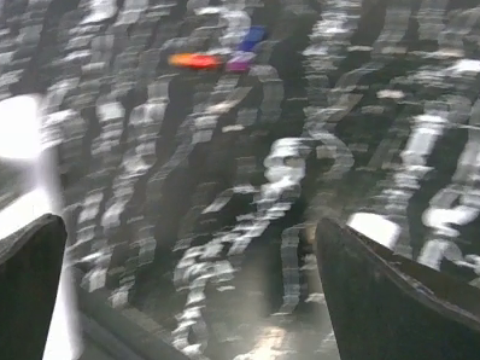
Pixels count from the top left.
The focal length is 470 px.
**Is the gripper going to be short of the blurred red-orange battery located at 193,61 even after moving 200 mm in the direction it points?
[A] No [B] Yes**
[B]

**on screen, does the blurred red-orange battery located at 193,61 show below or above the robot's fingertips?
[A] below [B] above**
[B]

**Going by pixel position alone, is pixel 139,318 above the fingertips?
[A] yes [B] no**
[B]

